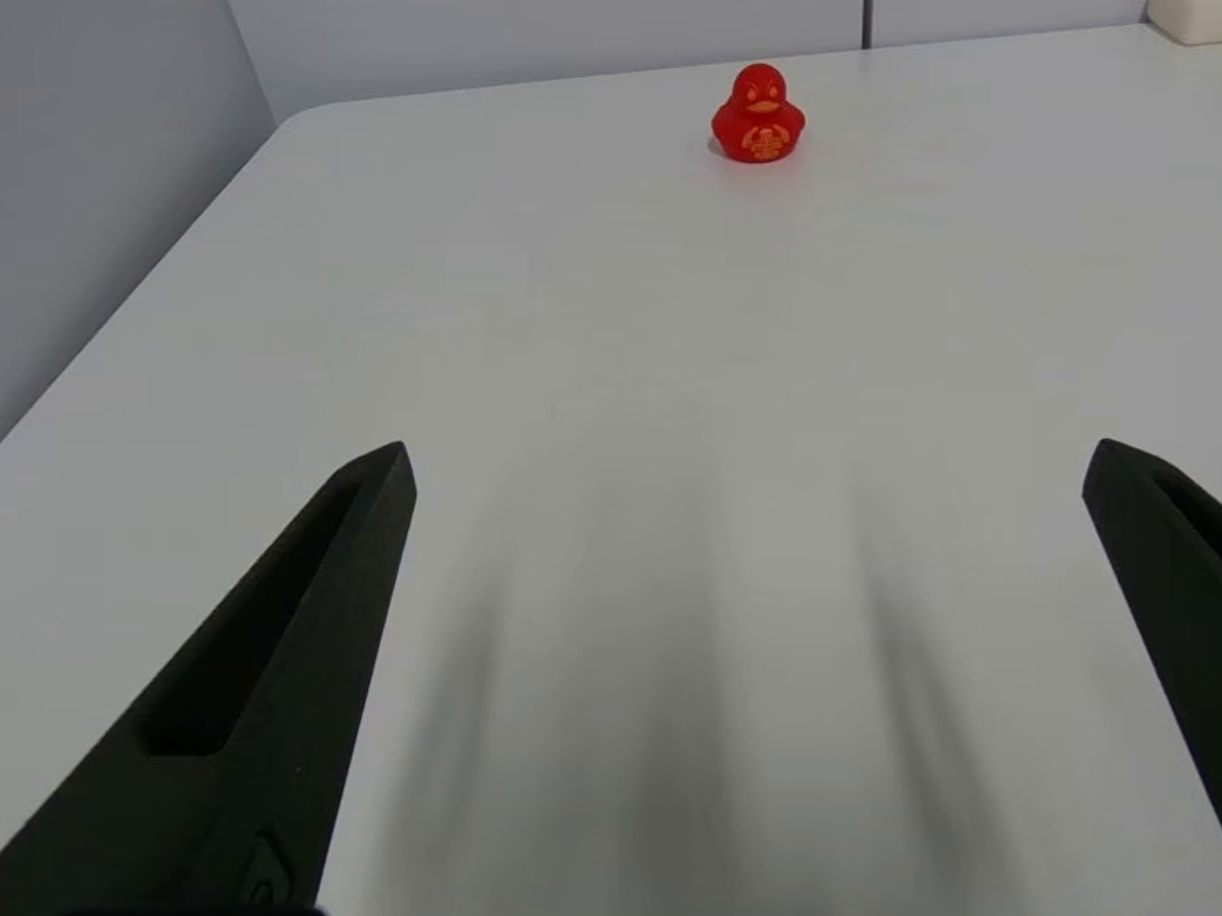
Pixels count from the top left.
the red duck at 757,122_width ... 3.8 cm
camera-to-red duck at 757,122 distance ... 43.3 cm
